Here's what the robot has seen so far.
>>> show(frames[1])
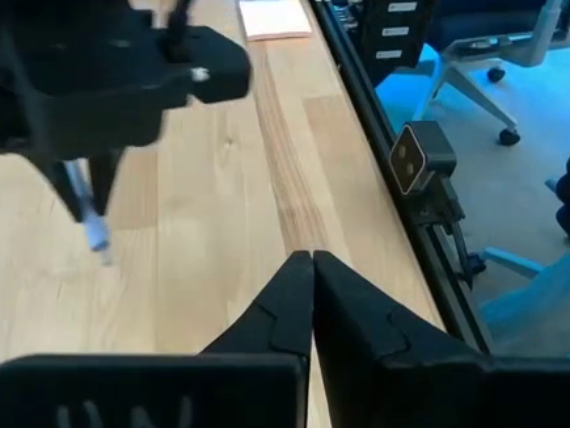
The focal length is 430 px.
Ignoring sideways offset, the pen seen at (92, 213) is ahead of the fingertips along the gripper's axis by 13.1cm.
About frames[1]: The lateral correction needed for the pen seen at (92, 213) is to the left.
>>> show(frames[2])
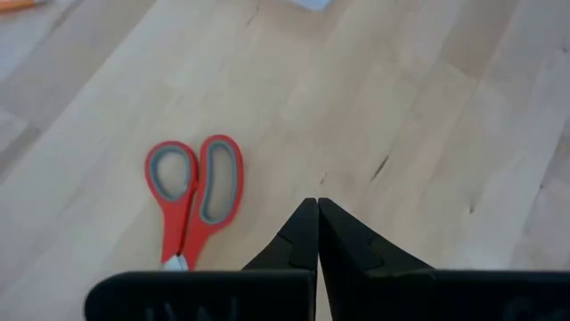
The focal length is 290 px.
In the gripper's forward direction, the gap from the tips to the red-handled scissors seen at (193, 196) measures 10.6cm.
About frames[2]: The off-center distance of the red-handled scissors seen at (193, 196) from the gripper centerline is 8.4cm to the left.
